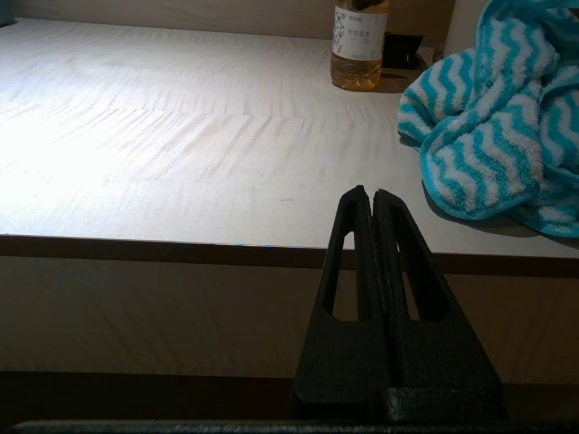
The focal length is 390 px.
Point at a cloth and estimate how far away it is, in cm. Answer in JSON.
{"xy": [528, 151], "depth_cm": 27.7}
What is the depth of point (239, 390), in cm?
36.8
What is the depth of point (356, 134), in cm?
40.7
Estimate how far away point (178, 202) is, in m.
0.296
